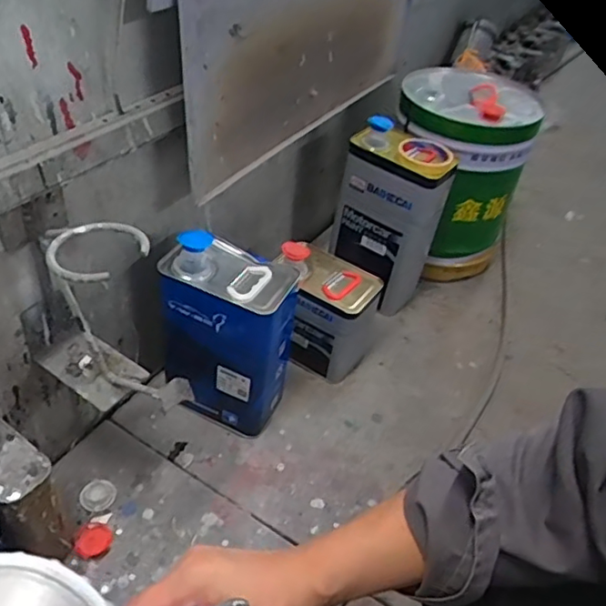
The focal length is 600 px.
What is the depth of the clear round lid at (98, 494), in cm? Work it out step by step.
Edges: (78, 496), (116, 496)
Actual span ≈ 5.1 cm
Span in the image = 116 − 78 = 38 px
Distance = focal length × actual span / span in the image = 600 × 5.1 / 38 = 80.5 cm
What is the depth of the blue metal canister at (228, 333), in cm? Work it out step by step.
Edges: (227, 242), (228, 427)
Actual span ≈ 26.5 cm
Span in the image = √((228 − 227)² + (427 − 242)²) = 185 px
Distance = focal length × actual span / span in the image = 600 × 26.5 / 185 = 85.9 cm
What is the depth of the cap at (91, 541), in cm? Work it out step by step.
Edges: (74, 541), (113, 540)
Actual span ≈ 4.9 cm
Span in the image = √((113 − 74)² + (541 − 540)²) = 39 px
Distance = focal length × actual span / span in the image = 600 × 4.9 / 39 = 75.4 cm
